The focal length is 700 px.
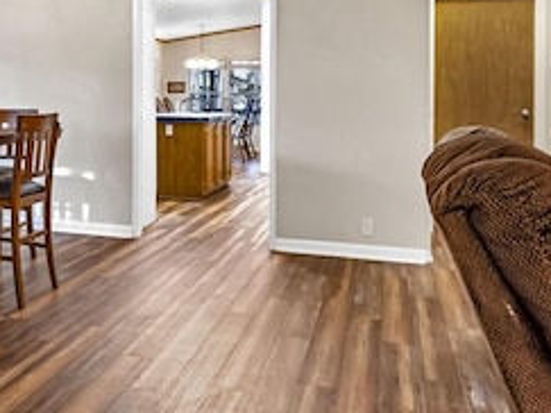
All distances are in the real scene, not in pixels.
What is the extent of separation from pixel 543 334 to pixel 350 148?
378cm

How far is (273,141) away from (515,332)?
396 centimetres

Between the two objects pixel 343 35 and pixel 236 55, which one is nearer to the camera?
pixel 343 35

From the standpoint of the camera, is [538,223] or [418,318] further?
[418,318]

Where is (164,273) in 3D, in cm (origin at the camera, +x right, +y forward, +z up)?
(-70, 437, -40)

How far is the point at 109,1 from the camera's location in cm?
504

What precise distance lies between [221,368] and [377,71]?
256 cm

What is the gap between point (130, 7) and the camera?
5.00 metres

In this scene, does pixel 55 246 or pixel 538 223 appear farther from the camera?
pixel 55 246

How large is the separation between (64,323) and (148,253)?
153cm

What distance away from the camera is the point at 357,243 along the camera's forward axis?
198 inches

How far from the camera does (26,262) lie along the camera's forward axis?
447 centimetres

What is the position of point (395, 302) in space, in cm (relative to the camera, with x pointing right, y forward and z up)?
(60, 404, -49)

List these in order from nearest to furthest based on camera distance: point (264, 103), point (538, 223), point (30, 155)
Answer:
point (538, 223)
point (30, 155)
point (264, 103)

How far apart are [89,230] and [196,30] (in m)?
9.37

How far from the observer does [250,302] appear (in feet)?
12.7

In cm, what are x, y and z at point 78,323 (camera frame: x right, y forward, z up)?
(-96, 337, -56)

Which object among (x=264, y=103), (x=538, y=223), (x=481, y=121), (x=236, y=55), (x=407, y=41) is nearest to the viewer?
(x=538, y=223)

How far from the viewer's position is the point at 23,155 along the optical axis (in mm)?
3555

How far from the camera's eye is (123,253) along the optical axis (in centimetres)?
483

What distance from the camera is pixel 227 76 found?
14122 mm

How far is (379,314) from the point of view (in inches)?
150

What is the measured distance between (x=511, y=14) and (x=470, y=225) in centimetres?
512
